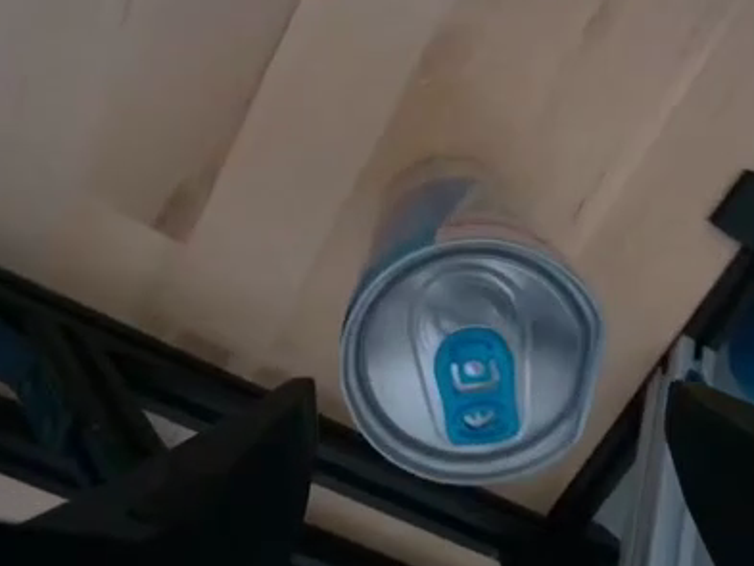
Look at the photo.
Measured across, the canned beverage at pixel <472, 327> comes to 5.2 cm.
